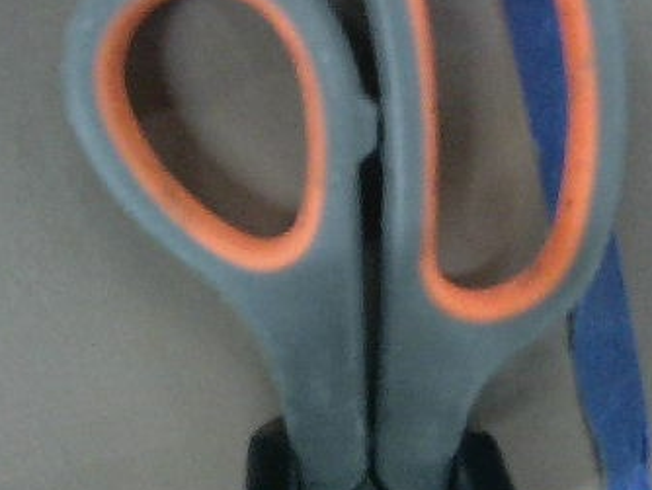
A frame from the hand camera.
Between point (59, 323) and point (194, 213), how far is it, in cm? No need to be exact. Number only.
3

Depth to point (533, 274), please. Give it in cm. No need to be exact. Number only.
14

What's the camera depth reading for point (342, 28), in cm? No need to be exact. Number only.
14

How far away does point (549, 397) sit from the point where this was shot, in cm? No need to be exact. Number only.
15

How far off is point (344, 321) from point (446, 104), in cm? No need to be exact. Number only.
4

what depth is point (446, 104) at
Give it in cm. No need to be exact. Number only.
14

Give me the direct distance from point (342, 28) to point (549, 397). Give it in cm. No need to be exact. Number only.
7

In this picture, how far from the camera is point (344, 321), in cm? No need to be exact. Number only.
13

